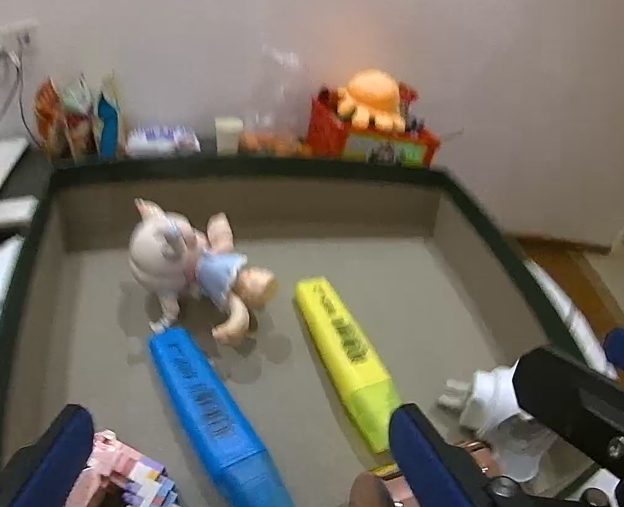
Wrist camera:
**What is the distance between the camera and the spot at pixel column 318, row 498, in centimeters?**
13.9 cm

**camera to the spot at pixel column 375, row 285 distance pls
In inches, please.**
9.8 in

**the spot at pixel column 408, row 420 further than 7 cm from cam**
yes

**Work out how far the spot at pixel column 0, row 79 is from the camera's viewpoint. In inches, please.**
27.2 in

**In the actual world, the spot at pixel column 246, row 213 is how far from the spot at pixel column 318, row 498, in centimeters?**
18.0 cm

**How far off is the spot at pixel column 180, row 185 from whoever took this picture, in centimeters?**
22.4 cm

